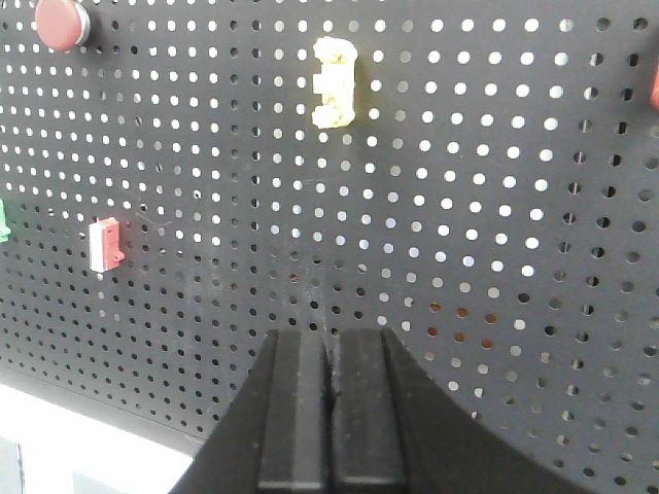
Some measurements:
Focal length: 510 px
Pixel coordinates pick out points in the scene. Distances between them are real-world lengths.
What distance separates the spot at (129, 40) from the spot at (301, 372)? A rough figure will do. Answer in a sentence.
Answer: The spot at (129, 40) and the spot at (301, 372) are 33 centimetres apart.
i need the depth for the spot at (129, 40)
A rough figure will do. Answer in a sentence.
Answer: The distance from the camera to the spot at (129, 40) is 35 centimetres.
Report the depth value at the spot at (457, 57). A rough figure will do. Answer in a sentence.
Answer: Along the camera's viewing axis, the spot at (457, 57) is 28 centimetres out.
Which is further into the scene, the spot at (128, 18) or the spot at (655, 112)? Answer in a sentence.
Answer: Of the spot at (128, 18) and the spot at (655, 112), the one sitting further away is the spot at (128, 18).
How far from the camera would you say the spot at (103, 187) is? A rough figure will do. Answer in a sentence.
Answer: The range from the camera to the spot at (103, 187) is 39 centimetres.
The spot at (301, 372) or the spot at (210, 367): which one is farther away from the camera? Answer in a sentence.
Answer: Out of the spot at (301, 372) and the spot at (210, 367), the one further from the camera is the spot at (210, 367).
